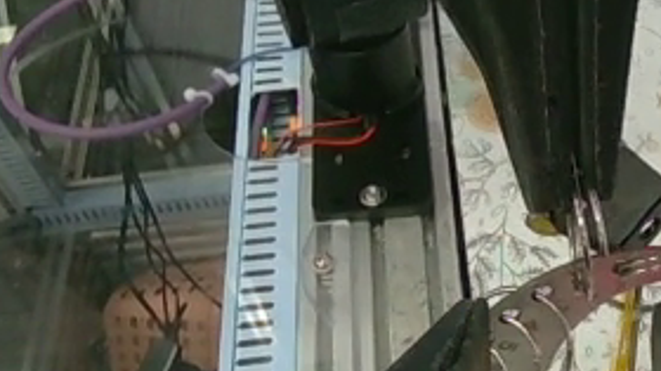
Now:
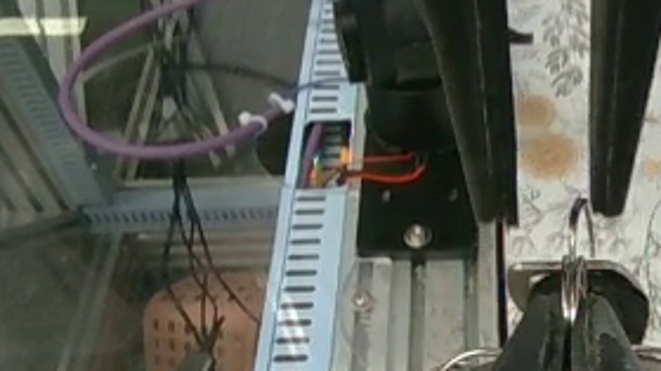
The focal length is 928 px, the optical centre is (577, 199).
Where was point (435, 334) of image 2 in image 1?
[398, 289]
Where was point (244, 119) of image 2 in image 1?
[189, 96]
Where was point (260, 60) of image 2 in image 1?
[200, 40]
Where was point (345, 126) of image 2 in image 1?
[292, 95]
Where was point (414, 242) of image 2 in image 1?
[370, 201]
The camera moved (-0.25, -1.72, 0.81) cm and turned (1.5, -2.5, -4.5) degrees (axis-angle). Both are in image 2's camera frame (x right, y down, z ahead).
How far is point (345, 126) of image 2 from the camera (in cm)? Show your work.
Match in image 1: (292, 95)
Lens distortion: small
With the camera's turn undone = (292, 95) rotated by (-1.5, 2.5, 4.5) degrees = (344, 101)
Shift in y = 101 − 126 = -25 px
Pixels from centre = 101 − 199 = -98 px
Depth = (focal length × move down − pixels from centre × move ahead) / shift = (928 × (-1.72) − (-98) × 0.81) / (-25) = (-1596.16 − (-79.38)) / (-25) = -1516.78 / (-25) = 60.7 cm
